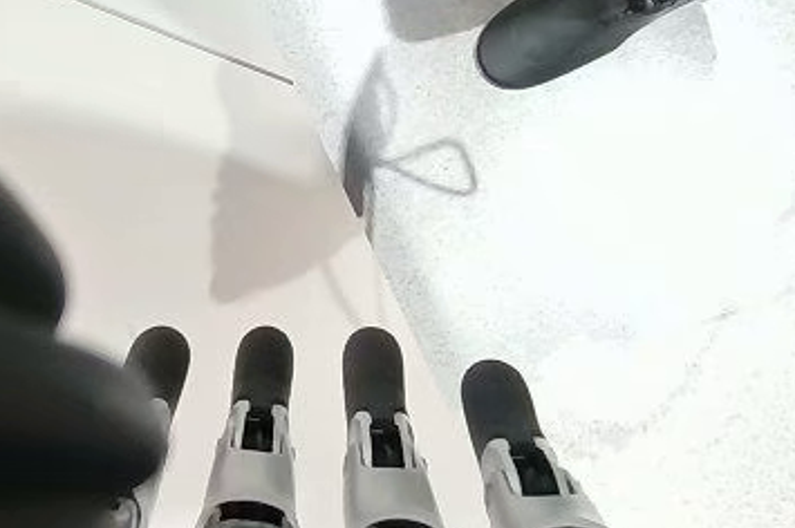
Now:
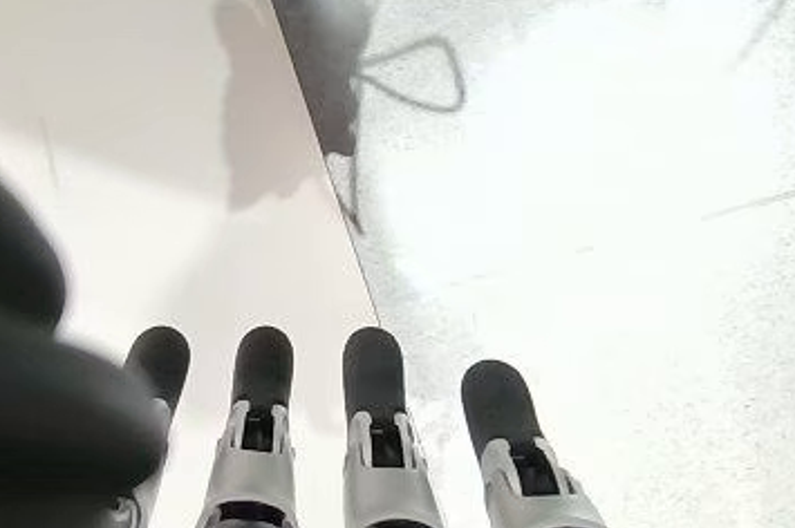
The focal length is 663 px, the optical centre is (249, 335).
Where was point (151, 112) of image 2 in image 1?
[214, 261]
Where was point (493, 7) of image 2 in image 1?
[534, 100]
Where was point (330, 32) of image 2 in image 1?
[363, 134]
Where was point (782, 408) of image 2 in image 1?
out of view
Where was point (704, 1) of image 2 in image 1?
[759, 71]
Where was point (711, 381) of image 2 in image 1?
out of view
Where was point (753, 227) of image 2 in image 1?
out of view
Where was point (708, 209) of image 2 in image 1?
out of view
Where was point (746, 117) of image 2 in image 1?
out of view
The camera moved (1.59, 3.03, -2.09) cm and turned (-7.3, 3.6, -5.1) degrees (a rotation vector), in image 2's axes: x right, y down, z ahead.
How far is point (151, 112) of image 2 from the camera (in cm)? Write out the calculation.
In image 1: (214, 261)
Lens distortion: small
Corrected for the turn = (214, 261) rotated by (7.3, -3.6, 5.1) degrees = (181, 168)
Parallax in y = 168 - 112 = 56 px
Pixels from centre = 168 - 335 = -167 px
Depth = (focal length * move down - pixels from centre * move ahead) / parallax = (663 * 3.03 - (-167) * (-2.09)) / 56 = (2008.89 - 349.03) / 56 = 1659.86 / 56 = 29.6 cm
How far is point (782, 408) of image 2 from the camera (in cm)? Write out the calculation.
In image 1: out of view, so can't triangulate
Depth by eye ~ 53.3 cm
